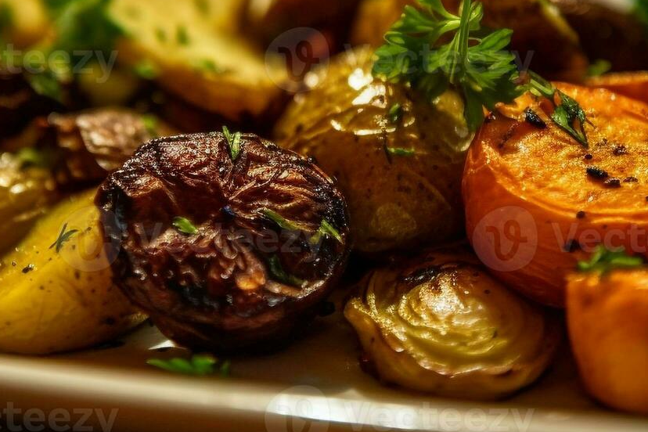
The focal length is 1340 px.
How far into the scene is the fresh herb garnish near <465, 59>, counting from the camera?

0.208 metres

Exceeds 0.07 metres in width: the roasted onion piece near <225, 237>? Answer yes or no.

no

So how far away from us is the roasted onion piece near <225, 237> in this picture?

0.190 metres

